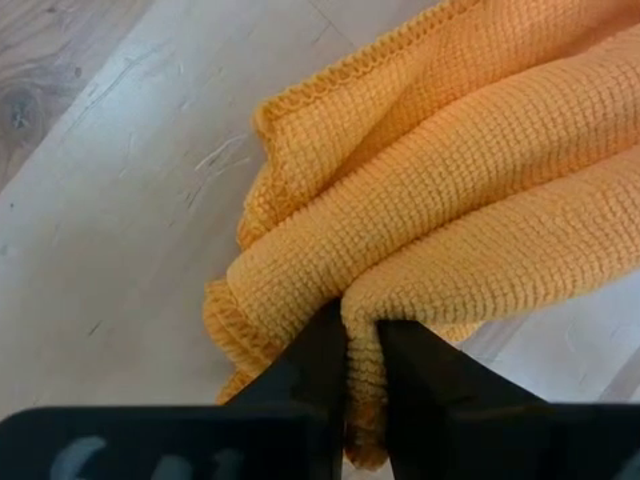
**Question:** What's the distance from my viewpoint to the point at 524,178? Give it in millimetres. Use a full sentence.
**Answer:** The camera is separated from the point at 524,178 by 107 mm.

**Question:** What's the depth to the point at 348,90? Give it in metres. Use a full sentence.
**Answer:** The point at 348,90 has a depth from the camera of 0.104 m.

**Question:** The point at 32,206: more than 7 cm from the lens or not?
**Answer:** yep

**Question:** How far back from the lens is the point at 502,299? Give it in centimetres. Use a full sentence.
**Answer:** The z-distance from the camera to the point at 502,299 is 9.4 cm.

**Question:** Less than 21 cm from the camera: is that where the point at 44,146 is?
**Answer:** yep

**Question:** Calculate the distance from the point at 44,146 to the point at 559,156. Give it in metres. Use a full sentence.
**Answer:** Going straight from the point at 44,146 to the point at 559,156 covers 0.127 m.

